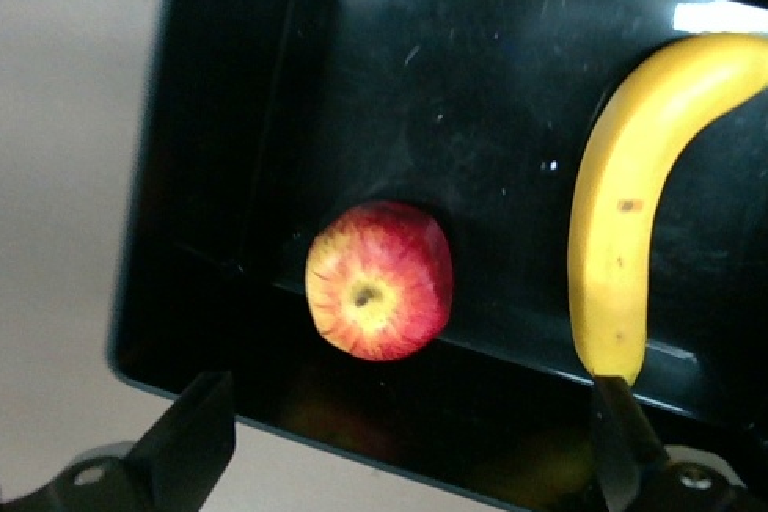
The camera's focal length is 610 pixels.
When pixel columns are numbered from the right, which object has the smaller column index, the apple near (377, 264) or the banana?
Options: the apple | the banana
the banana
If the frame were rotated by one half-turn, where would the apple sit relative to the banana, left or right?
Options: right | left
right
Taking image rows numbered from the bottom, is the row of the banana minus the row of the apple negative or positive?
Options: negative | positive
positive
